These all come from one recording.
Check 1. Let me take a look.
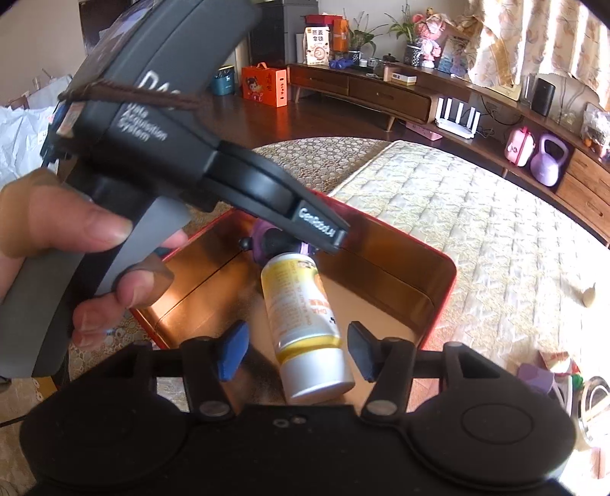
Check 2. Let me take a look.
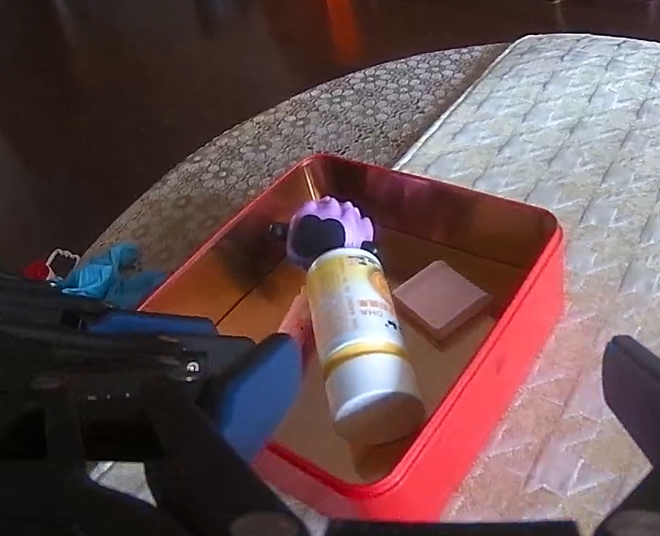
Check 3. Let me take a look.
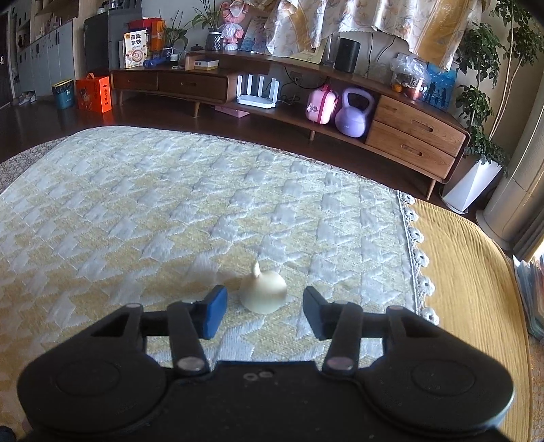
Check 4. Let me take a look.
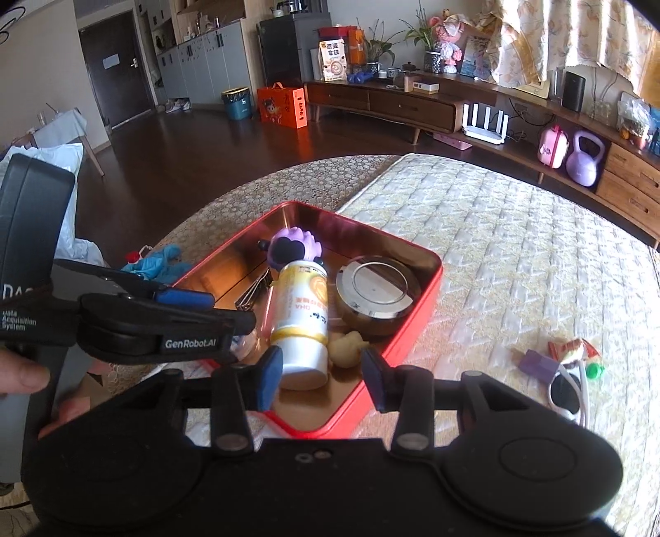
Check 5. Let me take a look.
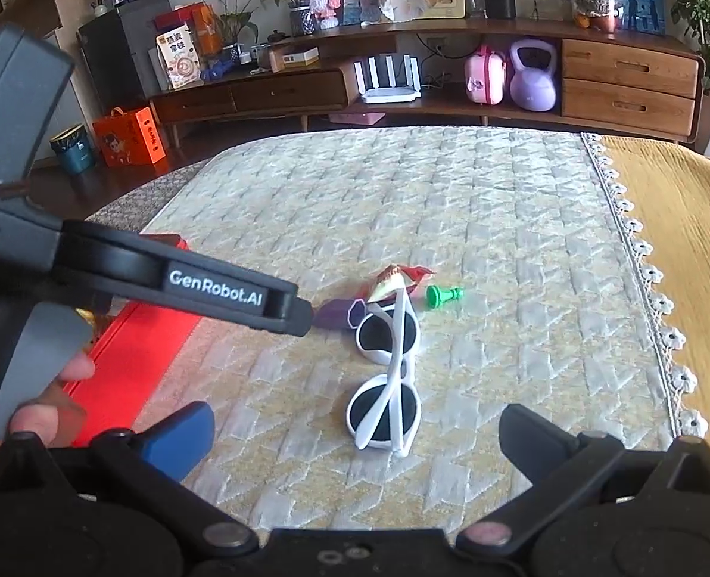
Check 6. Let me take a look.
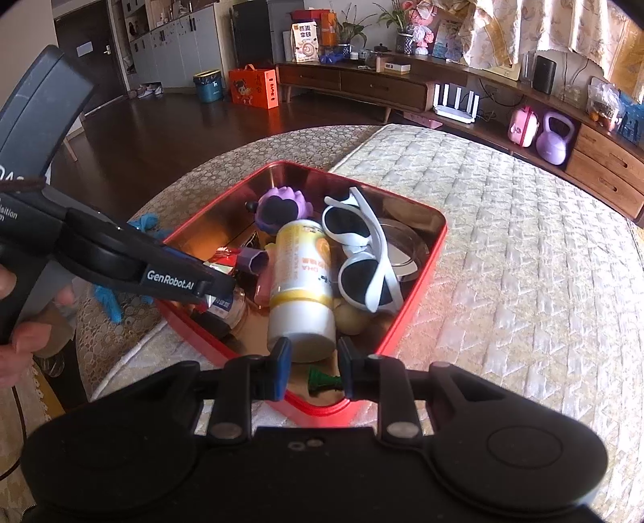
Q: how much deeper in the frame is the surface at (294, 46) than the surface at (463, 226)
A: It's 134 centimetres deeper.
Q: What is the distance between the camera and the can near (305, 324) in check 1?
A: I'd say 18 centimetres.
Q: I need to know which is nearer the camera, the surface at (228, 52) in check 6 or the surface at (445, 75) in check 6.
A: Going with the surface at (445, 75) in check 6.
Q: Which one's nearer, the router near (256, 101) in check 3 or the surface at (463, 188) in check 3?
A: It looks like the surface at (463, 188) in check 3 is nearer.
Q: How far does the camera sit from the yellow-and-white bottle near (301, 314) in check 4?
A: Depth: 23 centimetres.
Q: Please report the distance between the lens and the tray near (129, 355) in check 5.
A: It's roughly 27 centimetres from the lens.
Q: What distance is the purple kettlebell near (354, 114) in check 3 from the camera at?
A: 116 centimetres from the camera.
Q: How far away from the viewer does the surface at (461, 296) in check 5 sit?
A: Around 31 centimetres.
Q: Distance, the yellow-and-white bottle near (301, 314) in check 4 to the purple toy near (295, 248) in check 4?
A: approx 8 centimetres
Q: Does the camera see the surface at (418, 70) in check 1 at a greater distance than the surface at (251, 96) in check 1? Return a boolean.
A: False
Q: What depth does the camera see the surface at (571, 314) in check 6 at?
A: Its depth is about 22 centimetres.
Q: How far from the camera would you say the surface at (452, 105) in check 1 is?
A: About 133 centimetres.
